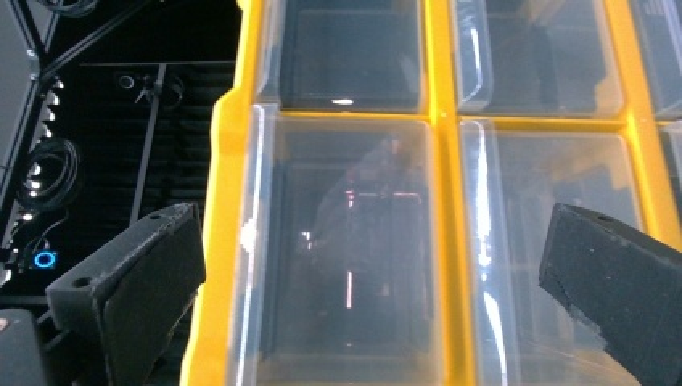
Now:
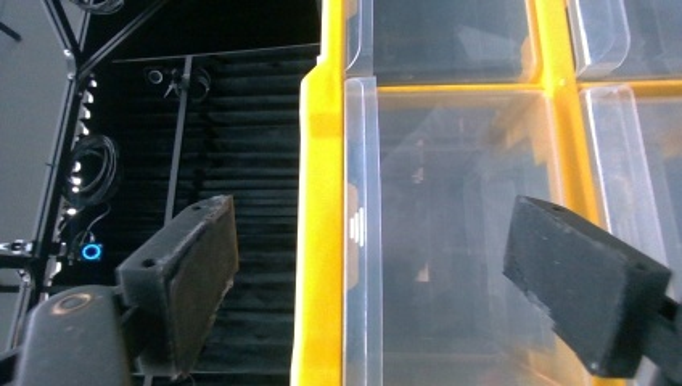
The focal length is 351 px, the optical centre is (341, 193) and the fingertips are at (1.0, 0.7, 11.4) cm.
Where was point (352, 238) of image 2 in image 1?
[245, 247]
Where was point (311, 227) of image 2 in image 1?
[211, 236]
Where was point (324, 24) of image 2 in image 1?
[239, 53]
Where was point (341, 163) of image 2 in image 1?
[242, 178]
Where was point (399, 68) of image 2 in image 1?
[310, 94]
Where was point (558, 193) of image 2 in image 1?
[434, 216]
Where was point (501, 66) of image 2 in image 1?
[400, 97]
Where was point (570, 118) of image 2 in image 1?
[448, 147]
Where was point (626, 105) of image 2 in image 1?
[488, 139]
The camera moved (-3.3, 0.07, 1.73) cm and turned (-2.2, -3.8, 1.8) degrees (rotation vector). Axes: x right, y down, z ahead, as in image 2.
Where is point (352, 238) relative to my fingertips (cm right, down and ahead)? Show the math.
Match in image 1: (245, 247)
Lens distortion: small
Without the rotation = (245, 247) rotated by (2.2, 3.8, -1.8) degrees = (272, 235)
Parallax in x = 272 − 352 = -80 px
Pixels from centre = 272 − 341 = -69 px
Depth = (focal length × move right − pixels from centre × move ahead) / parallax = (351 × (-3.3) − (-69) × 1.73) / (-80) = (-1158.3 − (-119.37)) / (-80) = -1038.93 / (-80) = 13.0 cm
Right of the camera = (x − centre x) × depth / focal length = (352 − 341) × 13.0 / 351 = 0.4 cm
Down from the camera = (y − centre y) × depth / focal length = (238 − 193) × 13.0 / 351 = 1.7 cm
From the fingertips = (right, down, depth) − fingertips = (0.4, 1.7, 13.0) − (1.0, 0.7, 11.4) = (-0.6, 1.0, 1.6) cm
Between the fingers? maybe
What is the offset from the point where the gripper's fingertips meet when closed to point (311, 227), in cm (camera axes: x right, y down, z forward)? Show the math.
Match in image 1: (211, 236)
Lens distortion: small
Without the rotation = (211, 236) rotated by (2.2, 3.8, -1.8) degrees = (239, 225)
Parallax in x = 239 − 311 = -72 px
Pixels from centre = 239 − 341 = -102 px
Depth = (focal length × move right − pixels from centre × move ahead) / parallax = (351 × (-3.3) − (-102) × 1.73) / (-72) = (-1158.3 − (-176.46)) / (-72) = -981.84 / (-72) = 13.6 cm
Right of the camera = (x − centre x) × depth / focal length = (311 − 341) × 13.6 / 351 = -1.2 cm
Down from the camera = (y − centre y) × depth / focal length = (227 − 193) × 13.6 / 351 = 1.3 cm
From the fingertips = (right, down, depth) − fingertips = (-1.2, 1.3, 13.6) − (1.0, 0.7, 11.4) = (-2.2, 0.6, 2.2) cm
Between the fingers? no
